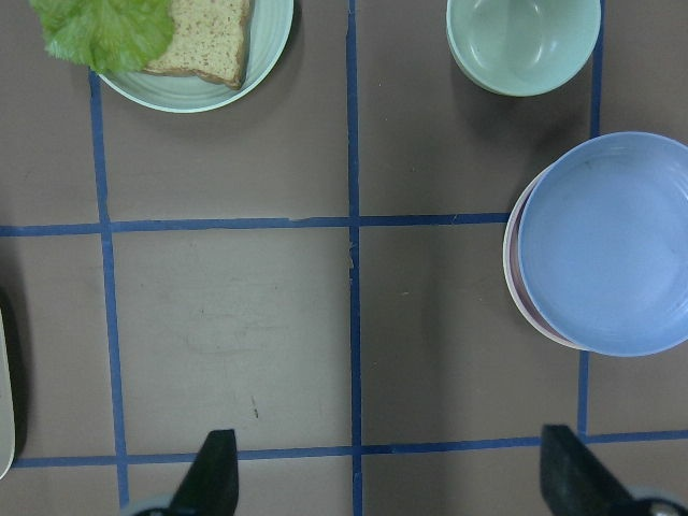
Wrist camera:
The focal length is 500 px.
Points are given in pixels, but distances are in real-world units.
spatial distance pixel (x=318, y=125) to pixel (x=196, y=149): 5 in
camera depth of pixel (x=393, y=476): 21 in
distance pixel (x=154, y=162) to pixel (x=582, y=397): 20 in
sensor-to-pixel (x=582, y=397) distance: 21 in
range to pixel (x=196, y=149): 19 in
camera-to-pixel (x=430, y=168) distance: 19 in
